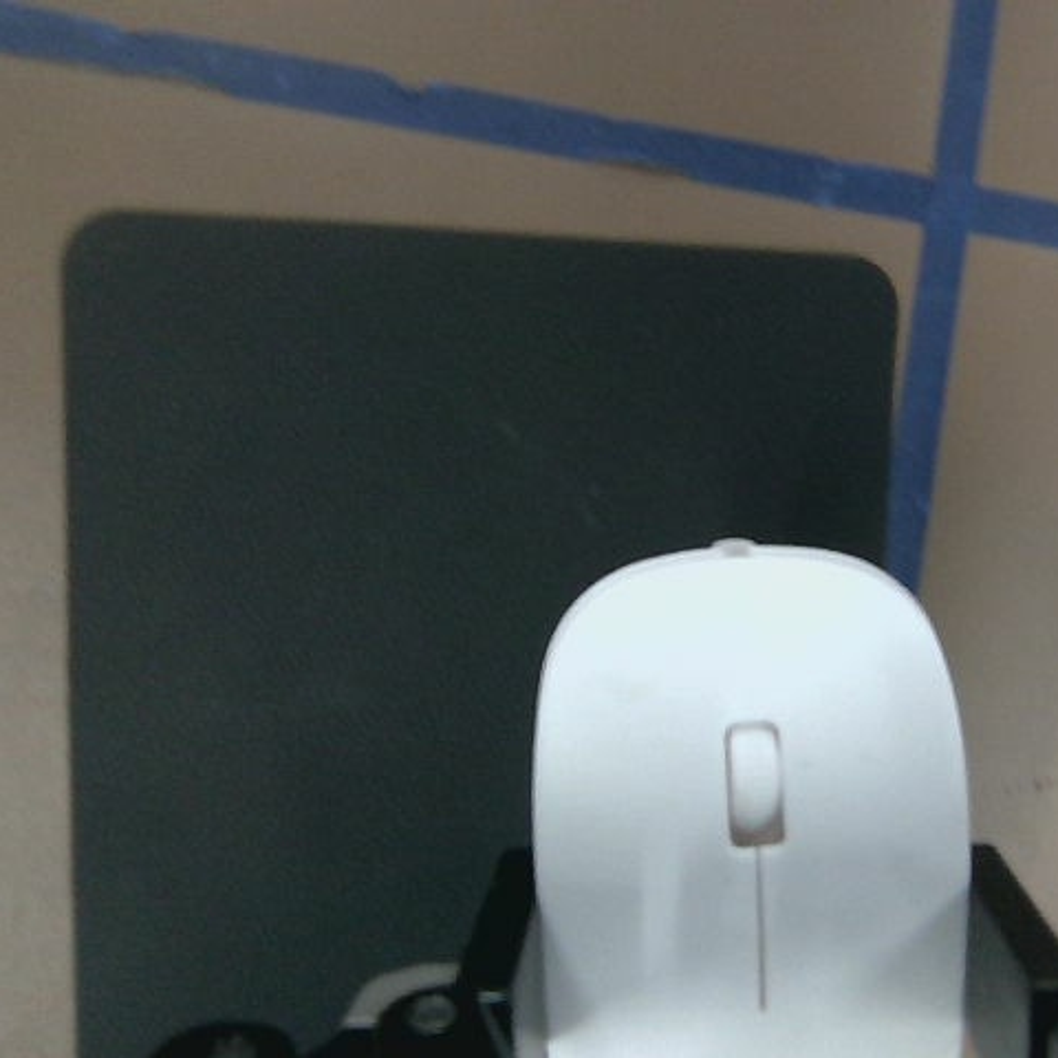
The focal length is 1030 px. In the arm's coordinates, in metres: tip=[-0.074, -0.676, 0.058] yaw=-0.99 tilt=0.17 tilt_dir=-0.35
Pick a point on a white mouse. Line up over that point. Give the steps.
White mouse: pixel (752, 818)
Spot straight below the gripper: (745, 897)
Error right in the picture ≈ -0.004 m
Error up in the picture ≈ 0.021 m
Picture right, in the arm's axes = (cos(yaw), sin(yaw)) = (cos(-0.99), sin(-0.99)) = (0.549, -0.836)
Picture up, in the arm's axes = (-sin(yaw), cos(yaw)) = (0.836, 0.549)
Move = error right × picture right + error up × picture up = -0.004 × (0.549, -0.836) + 0.021 × (0.836, 0.549) = (0.015, 0.015) m
Goal = tip + move = (-0.074, -0.676) + (0.015, 0.015) = (-0.059, -0.661) m
Length of the move = √(0.015² + 0.015²) = 0.021 m
Already lined up (within 0.02 m)? 0.021 ≥ 0.02, so no
